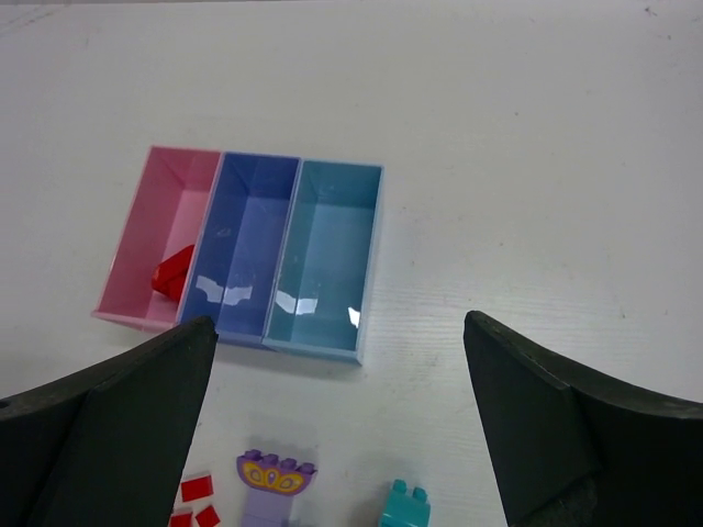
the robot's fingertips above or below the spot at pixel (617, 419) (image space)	above
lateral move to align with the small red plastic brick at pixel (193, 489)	5 inches left
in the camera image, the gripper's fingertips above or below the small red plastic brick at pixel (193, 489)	above
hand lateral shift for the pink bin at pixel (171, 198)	7 inches left
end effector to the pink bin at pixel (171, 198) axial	10 inches
